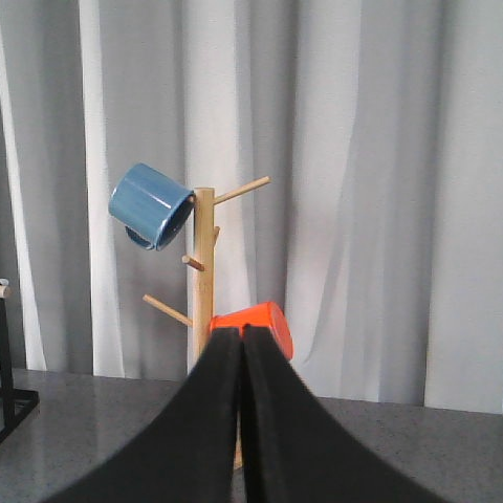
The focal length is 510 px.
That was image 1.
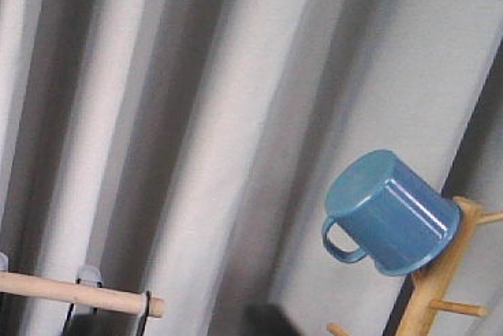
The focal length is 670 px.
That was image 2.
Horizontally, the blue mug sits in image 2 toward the right.
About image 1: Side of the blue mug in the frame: left.
